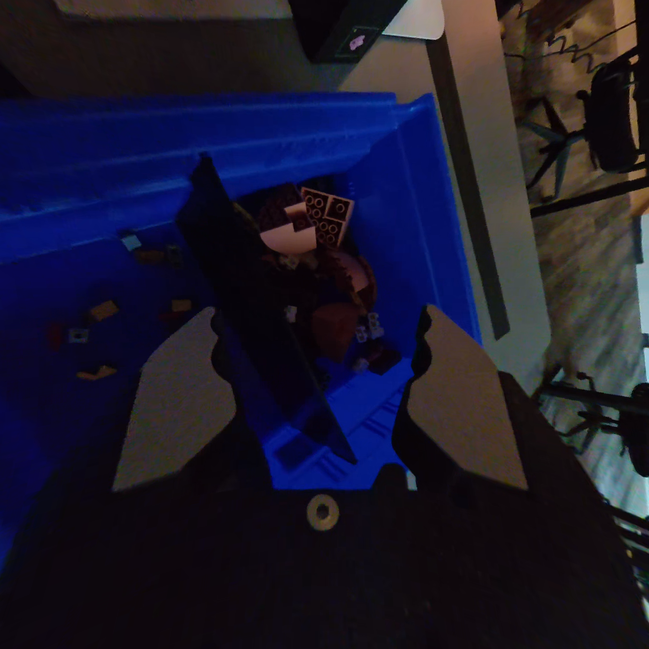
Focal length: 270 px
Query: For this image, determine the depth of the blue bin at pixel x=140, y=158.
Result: approximately 11.0 cm
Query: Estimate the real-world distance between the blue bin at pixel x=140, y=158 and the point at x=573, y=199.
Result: approximately 202.2 cm
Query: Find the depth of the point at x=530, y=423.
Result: approximately 7.0 cm
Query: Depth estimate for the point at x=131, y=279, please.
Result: approximately 17.1 cm
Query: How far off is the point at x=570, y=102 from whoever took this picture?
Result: approximately 216.2 cm
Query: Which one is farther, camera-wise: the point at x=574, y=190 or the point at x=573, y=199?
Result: the point at x=574, y=190
